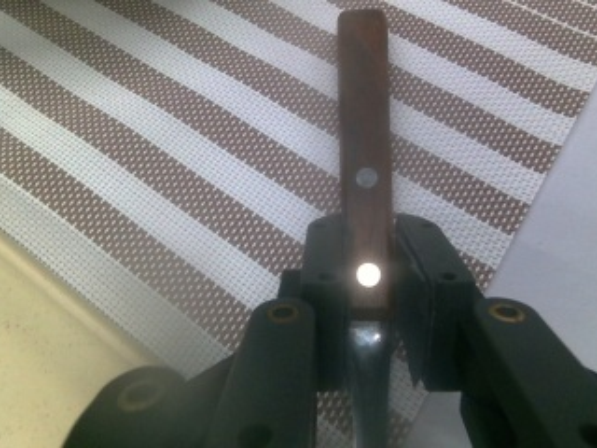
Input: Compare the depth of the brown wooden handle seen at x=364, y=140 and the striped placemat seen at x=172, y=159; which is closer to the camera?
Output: The brown wooden handle
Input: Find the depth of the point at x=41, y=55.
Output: 149 millimeters
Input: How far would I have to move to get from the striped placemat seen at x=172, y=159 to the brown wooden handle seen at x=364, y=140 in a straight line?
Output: 64 millimeters
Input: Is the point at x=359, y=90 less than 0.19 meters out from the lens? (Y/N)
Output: Y
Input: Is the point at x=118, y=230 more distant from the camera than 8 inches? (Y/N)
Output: N
